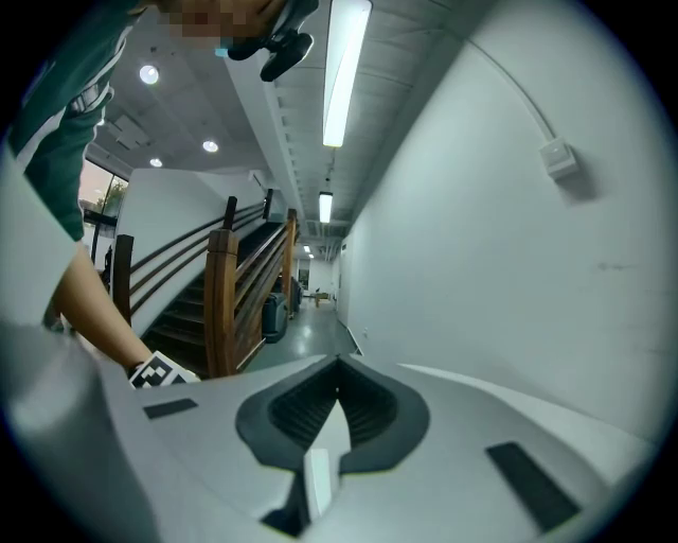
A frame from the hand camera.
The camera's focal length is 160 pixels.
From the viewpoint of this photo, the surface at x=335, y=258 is 4.51 m away.
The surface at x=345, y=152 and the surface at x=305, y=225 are 2.49 m apart.
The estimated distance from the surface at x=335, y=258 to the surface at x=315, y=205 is 1.61 m.
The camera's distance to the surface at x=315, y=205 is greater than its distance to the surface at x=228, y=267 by 2.43 m.
